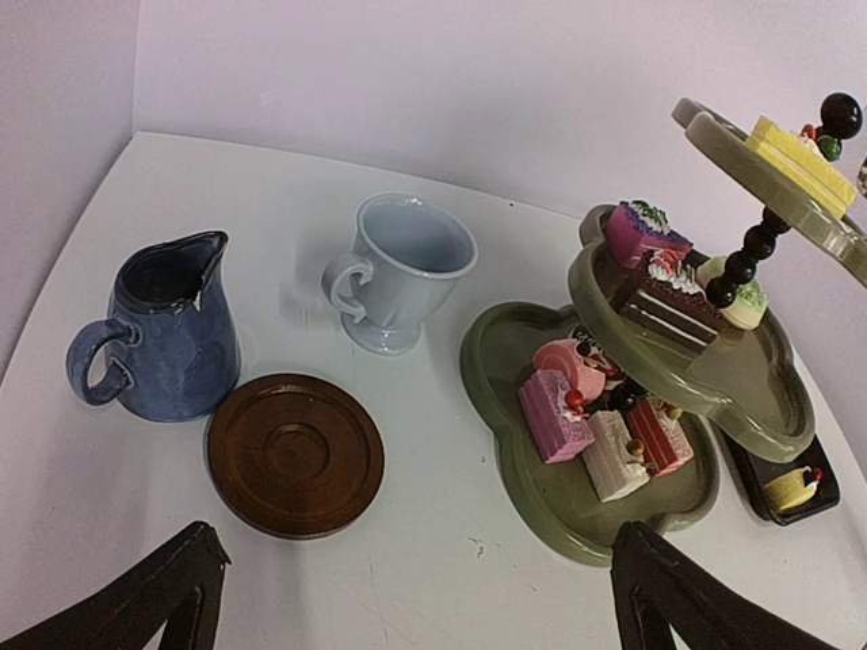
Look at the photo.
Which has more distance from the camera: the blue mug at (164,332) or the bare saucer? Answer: the bare saucer
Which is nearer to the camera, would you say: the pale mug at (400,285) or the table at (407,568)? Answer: the table
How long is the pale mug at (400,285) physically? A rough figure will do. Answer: 0.12 m
